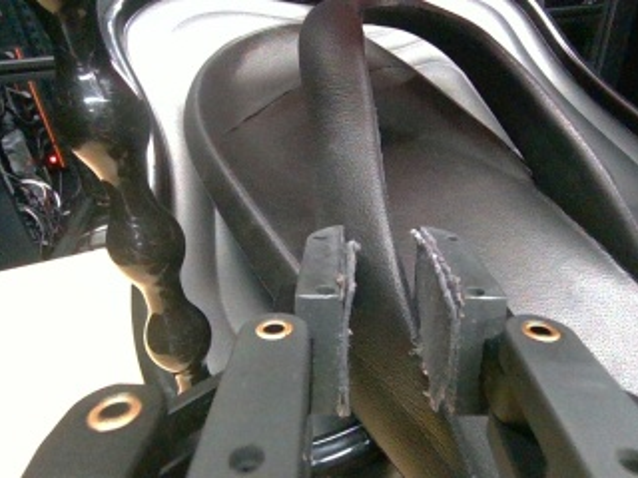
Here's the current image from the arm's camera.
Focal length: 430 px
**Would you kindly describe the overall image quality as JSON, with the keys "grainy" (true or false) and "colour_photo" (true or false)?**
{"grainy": true, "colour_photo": true}

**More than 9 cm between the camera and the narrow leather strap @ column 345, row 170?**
Yes.

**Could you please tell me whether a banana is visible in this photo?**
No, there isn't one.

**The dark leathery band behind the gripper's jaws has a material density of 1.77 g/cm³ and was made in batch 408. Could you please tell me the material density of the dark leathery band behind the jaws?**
Its material density is 1.77 g/cm³.

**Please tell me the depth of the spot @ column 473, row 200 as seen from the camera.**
It's roughly 20.2 cm from the lens.

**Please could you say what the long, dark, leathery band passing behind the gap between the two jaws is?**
A strap.

